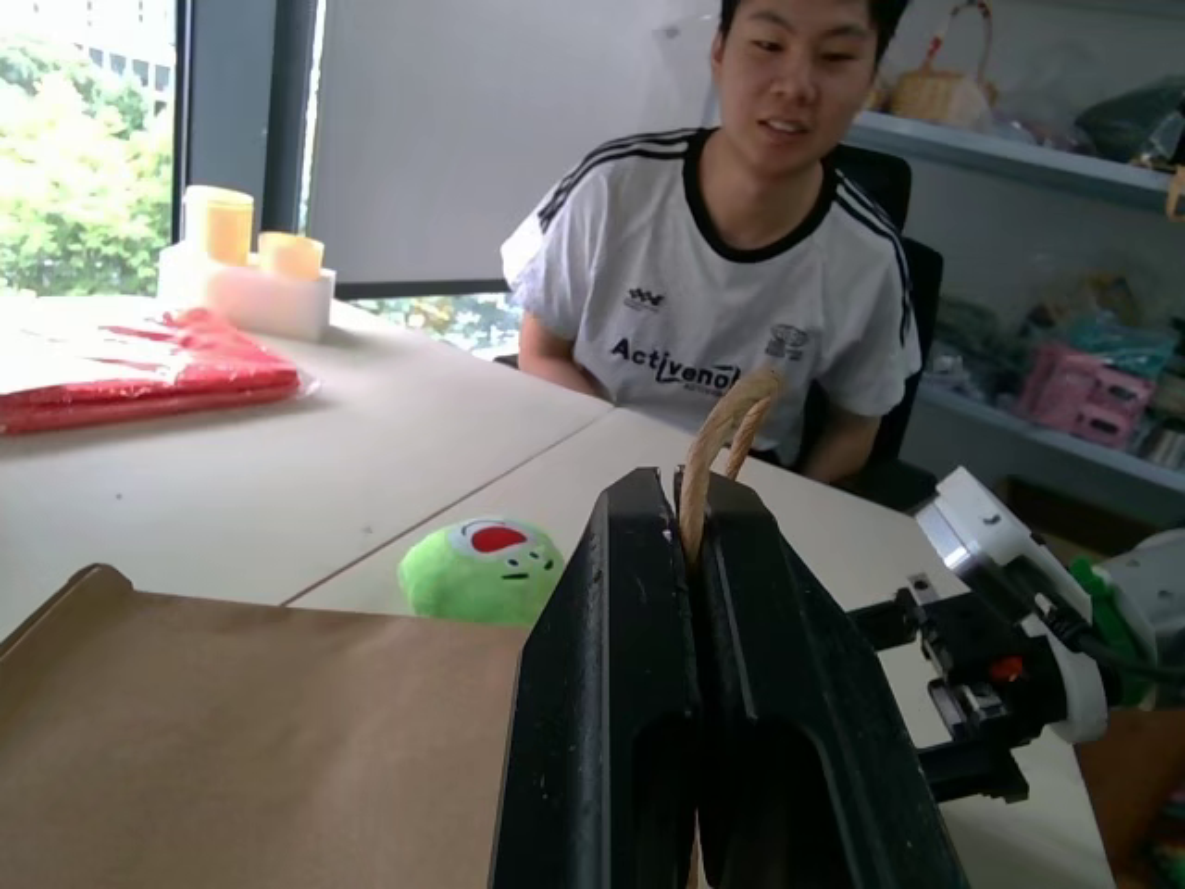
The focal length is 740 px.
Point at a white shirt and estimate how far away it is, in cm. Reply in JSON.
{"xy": [623, 267], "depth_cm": 87.6}
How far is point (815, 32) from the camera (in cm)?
65.7
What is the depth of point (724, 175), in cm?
80.9
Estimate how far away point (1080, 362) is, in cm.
125.3
